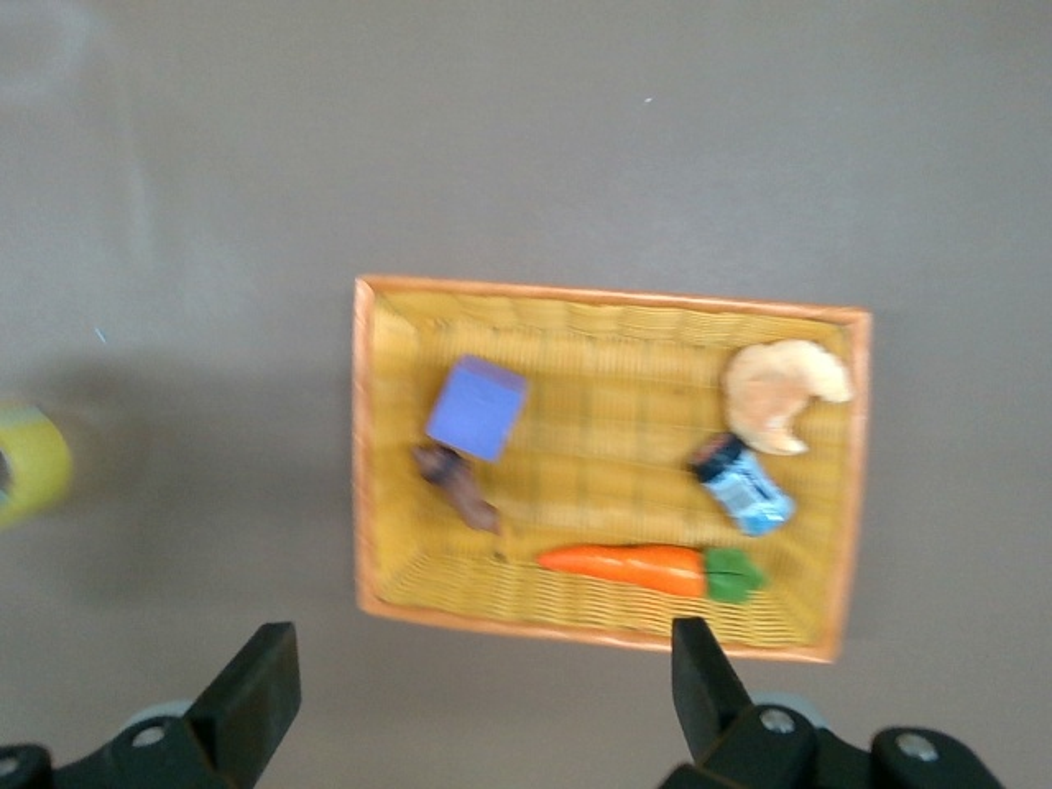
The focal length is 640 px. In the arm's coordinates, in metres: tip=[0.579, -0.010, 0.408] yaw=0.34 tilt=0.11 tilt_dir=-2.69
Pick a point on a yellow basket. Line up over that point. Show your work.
Yellow basket: at (622, 369)
Spot straight below the gripper: (562, 407)
Error right in the picture ≈ 0.052 m
Error up in the picture ≈ 0.033 m
Picture right, in the arm's axes = (cos(yaw), sin(yaw)) = (cos(0.34), sin(0.34)) = (0.943, 0.333)
Picture up, in the arm's axes = (-sin(yaw), cos(yaw)) = (-0.333, 0.943)
Move = error right × picture right + error up × picture up = 0.052 × (0.943, 0.333) + 0.033 × (-0.333, 0.943) = (0.038, 0.048) m
Goal = tip + move = (0.579, -0.010) + (0.038, 0.048) = (0.617, 0.038) m
Distance to move = √(0.038² + 0.048²) = 0.061 m
Already lined up (within 0.02 m)? 0.061 ≥ 0.02, so no
